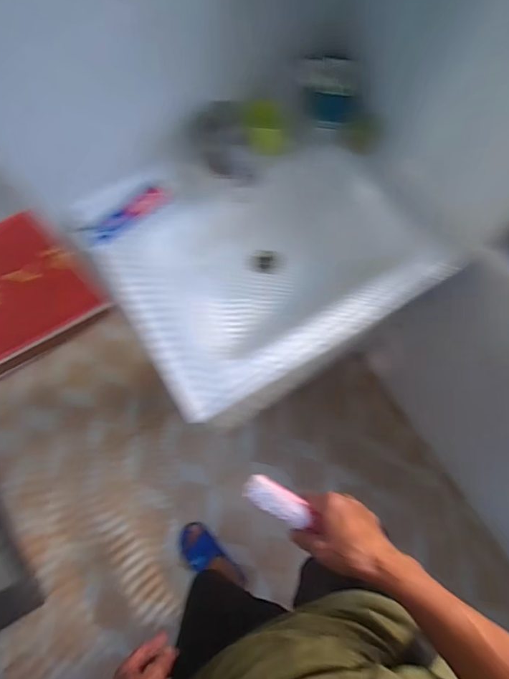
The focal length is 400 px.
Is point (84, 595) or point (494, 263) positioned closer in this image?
point (494, 263)

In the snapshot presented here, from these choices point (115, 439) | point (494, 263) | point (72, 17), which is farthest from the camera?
point (115, 439)

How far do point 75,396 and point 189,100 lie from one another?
1.000 metres

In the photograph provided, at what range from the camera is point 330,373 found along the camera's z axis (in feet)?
4.629

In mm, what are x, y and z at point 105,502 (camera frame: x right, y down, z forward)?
(-474, 519, 1307)

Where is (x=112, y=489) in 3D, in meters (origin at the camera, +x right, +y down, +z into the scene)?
(-0.454, 0.481, 1.314)

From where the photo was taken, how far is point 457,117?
2.394ft

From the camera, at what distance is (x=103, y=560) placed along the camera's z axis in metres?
1.252

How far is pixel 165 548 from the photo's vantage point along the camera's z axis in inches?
49.87

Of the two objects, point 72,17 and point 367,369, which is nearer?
point 72,17

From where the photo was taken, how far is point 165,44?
73.7 centimetres

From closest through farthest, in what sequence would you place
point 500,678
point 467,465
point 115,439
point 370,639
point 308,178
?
point 500,678 → point 370,639 → point 308,178 → point 467,465 → point 115,439

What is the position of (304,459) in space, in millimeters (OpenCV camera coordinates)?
(163, 393, 1320)

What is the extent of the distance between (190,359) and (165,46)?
0.577 metres

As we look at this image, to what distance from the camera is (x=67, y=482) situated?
132.3 centimetres

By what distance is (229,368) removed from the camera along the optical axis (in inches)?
26.09

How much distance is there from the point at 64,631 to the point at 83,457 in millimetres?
481

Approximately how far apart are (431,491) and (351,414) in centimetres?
34.4

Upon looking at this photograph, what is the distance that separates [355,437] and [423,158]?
92.5 centimetres

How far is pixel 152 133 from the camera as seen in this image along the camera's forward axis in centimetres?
78.0

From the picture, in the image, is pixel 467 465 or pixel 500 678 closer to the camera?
pixel 500 678

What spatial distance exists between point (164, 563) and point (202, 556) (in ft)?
0.521

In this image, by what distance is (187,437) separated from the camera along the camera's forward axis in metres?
1.341
